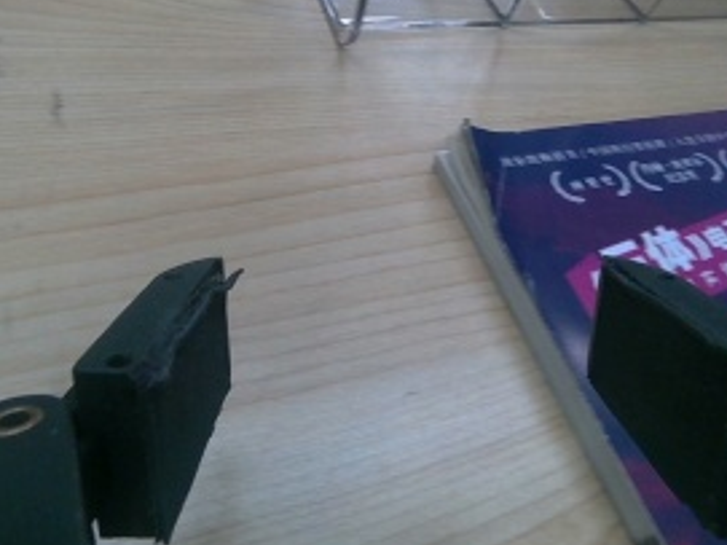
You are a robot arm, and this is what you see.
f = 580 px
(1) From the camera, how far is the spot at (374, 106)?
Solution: 218 millimeters
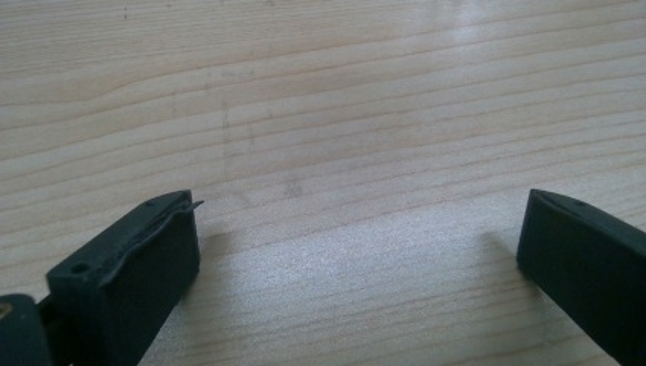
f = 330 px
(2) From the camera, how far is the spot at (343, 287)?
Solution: 98 millimeters
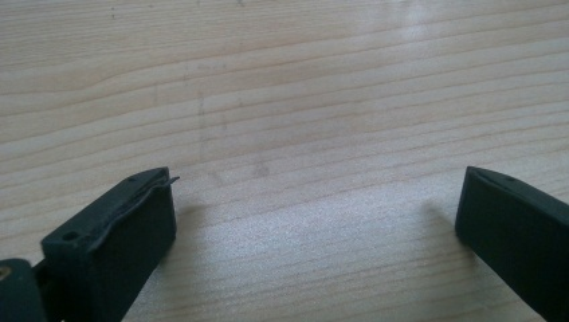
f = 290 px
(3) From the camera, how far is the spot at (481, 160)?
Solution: 112 millimeters
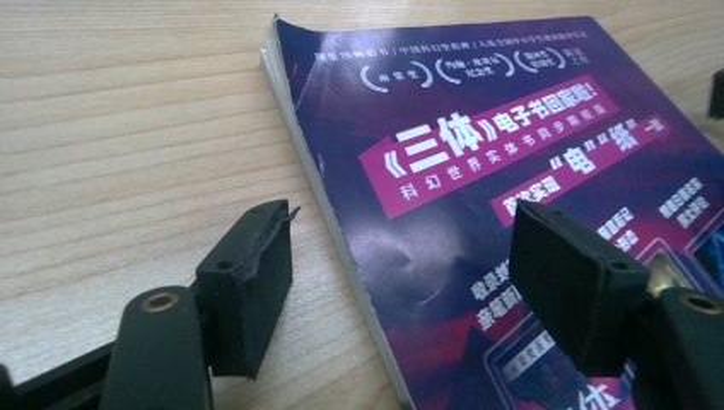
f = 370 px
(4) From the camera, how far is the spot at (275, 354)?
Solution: 100 millimeters
